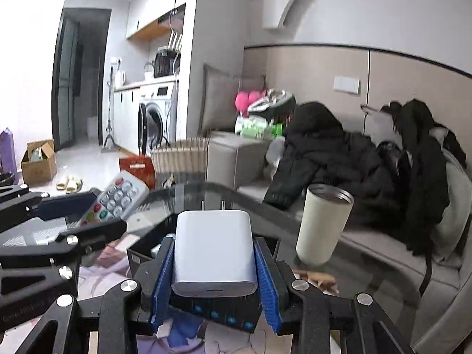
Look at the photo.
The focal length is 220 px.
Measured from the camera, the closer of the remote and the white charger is the white charger.
